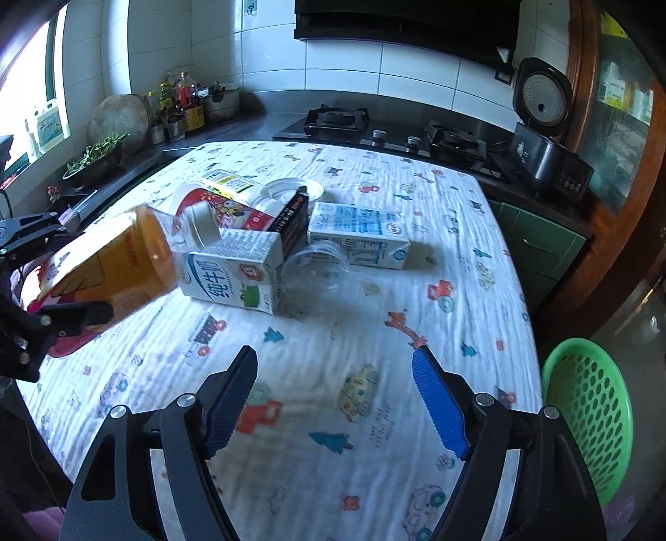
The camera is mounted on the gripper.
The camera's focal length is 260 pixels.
> How far does pixel <341, 348> lie from the point of view of this shot?
A. 0.22 m
B. 0.50 m
C. 0.77 m
D. 0.33 m
A. 0.22 m
> How far does pixel <182, 322> lie from the point of view of this shot?
A. 0.22 m
B. 0.38 m
C. 0.64 m
A. 0.22 m
> How far does pixel <214, 393> lie from the point of view of this shot?
A. 0.08 m
B. 0.05 m
A. 0.08 m
> How far does pixel <424, 358> lie from the point of view of this shot?
A. 0.15 m
B. 0.20 m
C. 0.10 m
C. 0.10 m
> How far does pixel <290, 160> lie from the point of view of this shot?
A. 0.51 m
B. 0.99 m
C. 0.71 m
D. 0.36 m
A. 0.51 m
> How far does pixel <289, 281> lie from the point of view of this shot?
A. 0.42 m
B. 1.06 m
C. 0.27 m
D. 0.67 m
C. 0.27 m
> What's the depth to pixel <546, 307>?
A. 0.77 m
B. 0.40 m
C. 1.49 m
D. 0.21 m
A. 0.77 m
